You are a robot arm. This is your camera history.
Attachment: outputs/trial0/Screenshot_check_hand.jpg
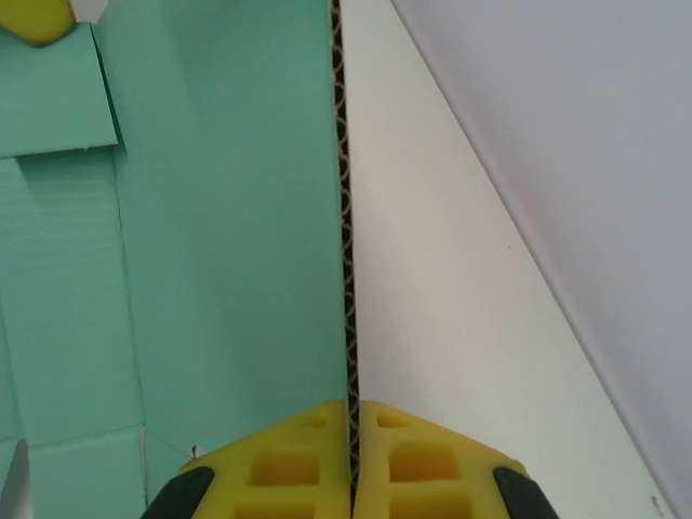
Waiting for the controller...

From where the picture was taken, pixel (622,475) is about 36 centimetres away.
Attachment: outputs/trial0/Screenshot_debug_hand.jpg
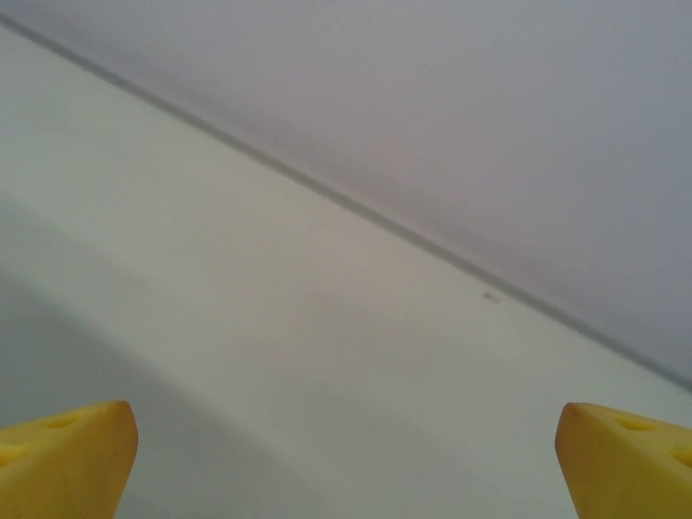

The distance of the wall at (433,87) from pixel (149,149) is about 31 centimetres.
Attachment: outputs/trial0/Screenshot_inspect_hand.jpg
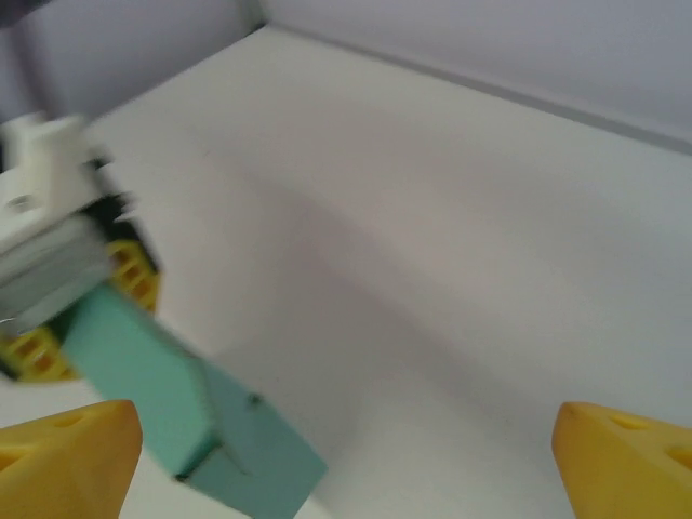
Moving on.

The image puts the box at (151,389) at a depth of 16 centimetres.
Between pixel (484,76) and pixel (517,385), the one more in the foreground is pixel (517,385).
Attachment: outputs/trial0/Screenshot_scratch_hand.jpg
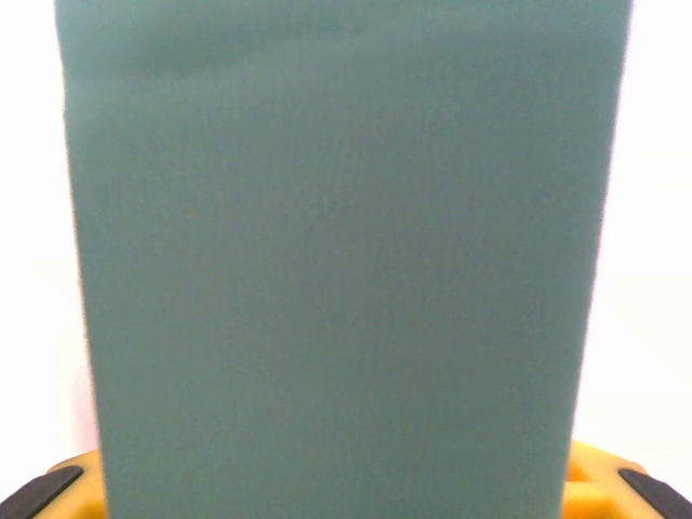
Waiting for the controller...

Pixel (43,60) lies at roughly 10 centimetres from the camera.
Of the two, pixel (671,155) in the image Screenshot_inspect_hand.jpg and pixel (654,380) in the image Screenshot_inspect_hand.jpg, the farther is pixel (671,155) in the image Screenshot_inspect_hand.jpg.
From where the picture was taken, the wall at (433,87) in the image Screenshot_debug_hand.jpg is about 44 centimetres away.
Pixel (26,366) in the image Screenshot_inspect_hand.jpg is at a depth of 19 centimetres.
